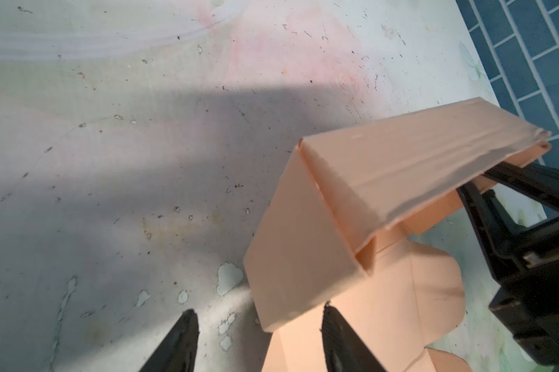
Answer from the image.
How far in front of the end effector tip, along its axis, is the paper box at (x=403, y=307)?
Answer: 3.2 in
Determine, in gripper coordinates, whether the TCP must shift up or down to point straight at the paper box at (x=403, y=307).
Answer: down
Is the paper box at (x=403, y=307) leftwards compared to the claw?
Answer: no
